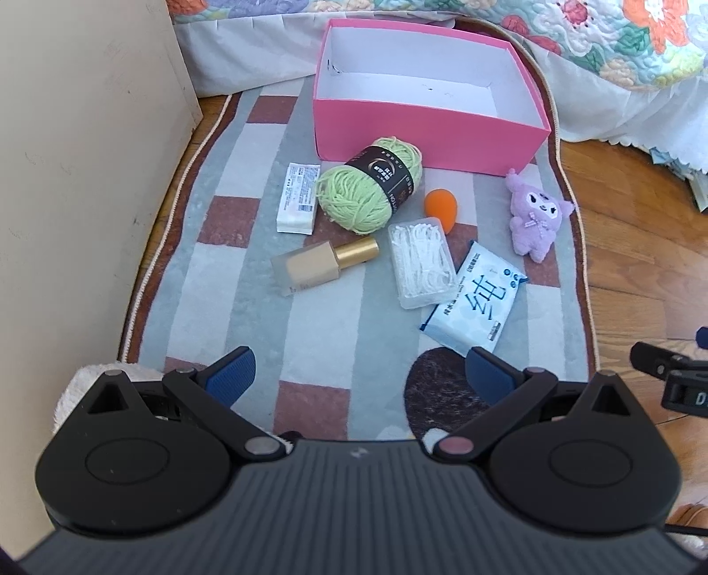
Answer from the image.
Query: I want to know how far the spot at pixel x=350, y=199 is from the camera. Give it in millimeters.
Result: 316 millimeters
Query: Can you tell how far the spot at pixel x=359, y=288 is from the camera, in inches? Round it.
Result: 14 inches
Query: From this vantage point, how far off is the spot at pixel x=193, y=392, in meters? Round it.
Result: 0.08 meters
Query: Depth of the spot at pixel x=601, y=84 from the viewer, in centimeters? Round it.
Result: 35 centimeters
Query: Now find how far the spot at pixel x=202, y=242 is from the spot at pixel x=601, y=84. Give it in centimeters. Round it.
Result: 63 centimeters
